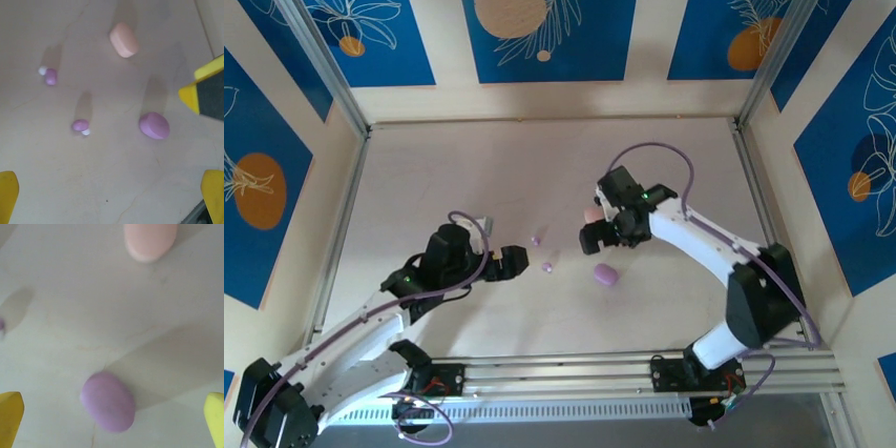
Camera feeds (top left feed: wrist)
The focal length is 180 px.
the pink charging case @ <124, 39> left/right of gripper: Right.
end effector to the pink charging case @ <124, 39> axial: 10.5 in.
